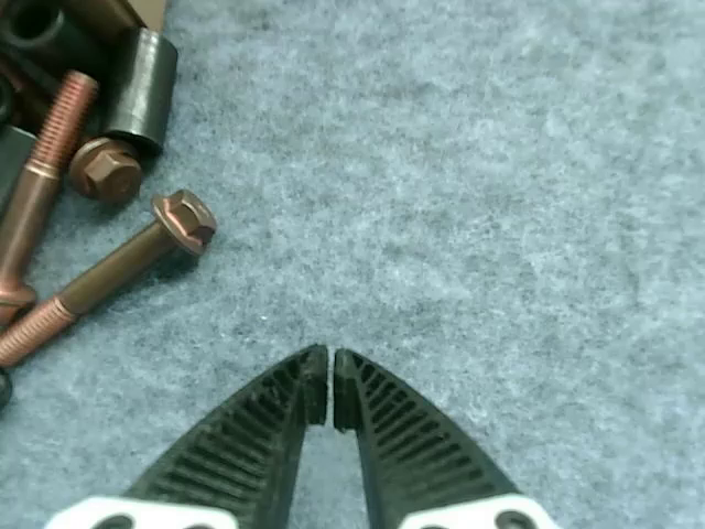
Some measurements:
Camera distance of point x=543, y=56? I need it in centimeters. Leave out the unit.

15.2

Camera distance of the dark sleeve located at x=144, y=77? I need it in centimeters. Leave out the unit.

14.4

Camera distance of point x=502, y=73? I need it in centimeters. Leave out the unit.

15.1

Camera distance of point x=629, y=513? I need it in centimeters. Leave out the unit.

12.7

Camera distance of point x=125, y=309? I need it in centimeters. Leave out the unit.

14.7

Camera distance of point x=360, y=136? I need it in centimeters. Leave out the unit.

15.1

